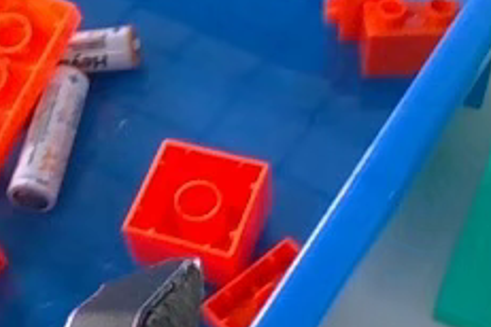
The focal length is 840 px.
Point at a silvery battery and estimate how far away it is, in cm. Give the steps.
Position in the image: (103, 49)
Edge pixels: (63, 55), (139, 46)
Apparent size = sqrt((139 - 63)^2 + (55 - 46)^2) = 77 px
Real size ≈ 2.3 cm
Depth = focal length * real size / apparent size = 840 * 2.3 / 77 = 25.1 cm
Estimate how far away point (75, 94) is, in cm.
24.8
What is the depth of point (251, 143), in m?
0.247
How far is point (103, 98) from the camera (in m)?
0.257
